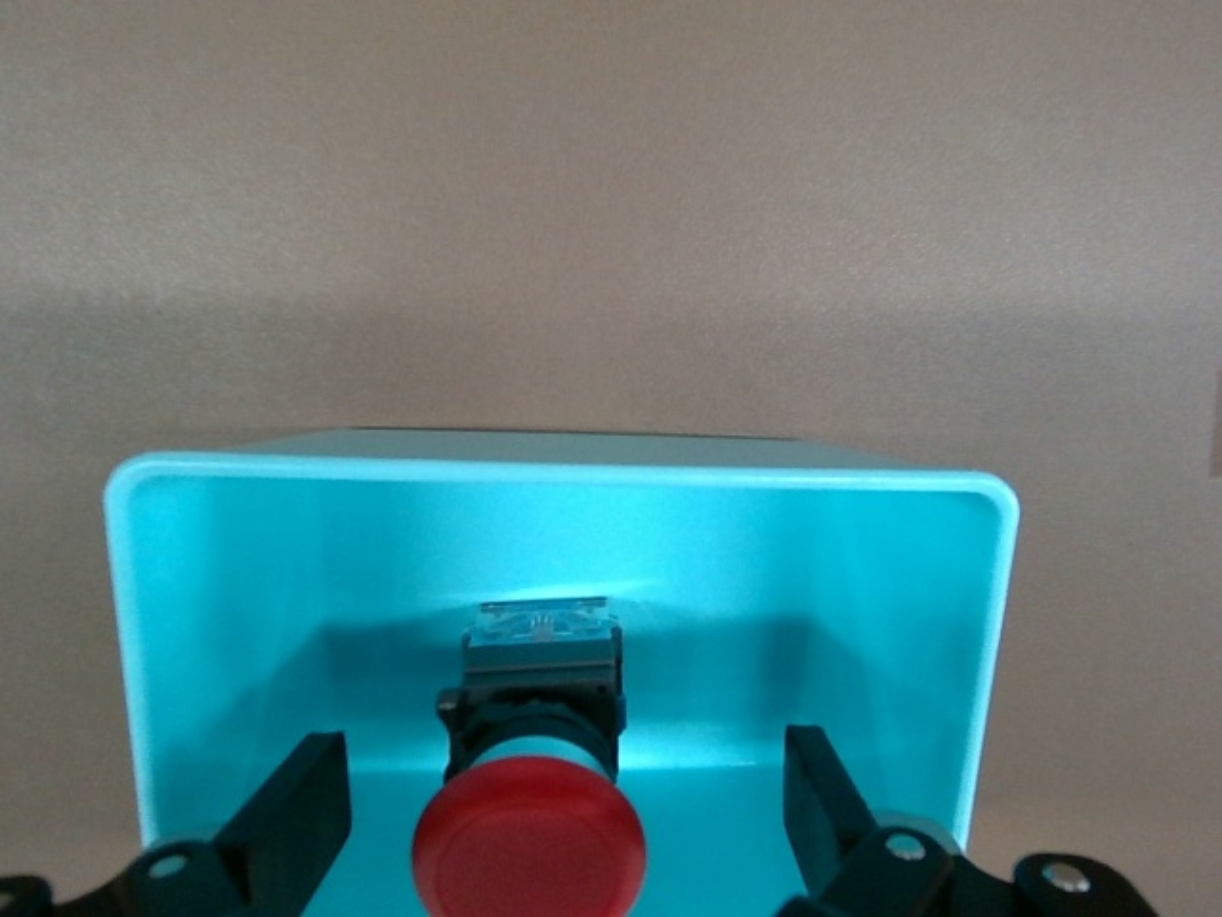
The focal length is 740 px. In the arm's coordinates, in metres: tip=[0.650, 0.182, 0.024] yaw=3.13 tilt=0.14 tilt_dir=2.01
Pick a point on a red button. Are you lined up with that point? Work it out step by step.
Red button: at (531, 835)
Spot straight below the gripper: (570, 746)
Gap right in the picture ≈ -0.006 m
Gap up in the picture ≈ 0.012 m, after correcting for the viewing angle (in raw pixels, the point is below the landing spot)
Picture right, in the arm's axes = (cos(yaw), sin(yaw)) = (cos(3.13), sin(3.13)) = (-1.000, 0.012)
Picture up, in the arm's axes = (-sin(yaw), cos(yaw)) = (-0.012, -1.000)
Move = gap right · picture right + gap up · picture up = -0.006 · (-1.000, 0.012) + 0.012 · (-0.012, -1.000) = (0.006, -0.012) m
New position = tip + move = (0.650, 0.182) + (0.006, -0.012) = (0.656, 0.170) m
Length of the move = √(0.006² + (-0.012)²) = 0.013 m
Lined up (within 0.02 m)? 0.013 < 0.02, so yes
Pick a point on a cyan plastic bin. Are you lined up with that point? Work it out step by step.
Cyan plastic bin: at (302, 577)
Spot straight below the gripper: (570, 746)
Gap right in the picture ≈ -0.065 m
Gap up in the picture ≈ 0.031 m
Picture right, in the arm's axes = (cos(yaw), sin(yaw)) = (cos(3.13), sin(3.13)) = (-1.000, 0.012)
Picture up, in the arm's axes = (-sin(yaw), cos(yaw)) = (-0.012, -1.000)
Move = gap right · picture right + gap up · picture up = -0.065 · (-1.000, 0.012) + 0.031 · (-0.012, -1.000) = (0.065, -0.032) m
New position = tip + move = (0.650, 0.182) + (0.065, -0.032) = (0.715, 0.150) m
Length of the move = √(0.065² + (-0.032)²) = 0.072 m
Lined up (within 0.02 m)? 0.072 ≥ 0.02, so no
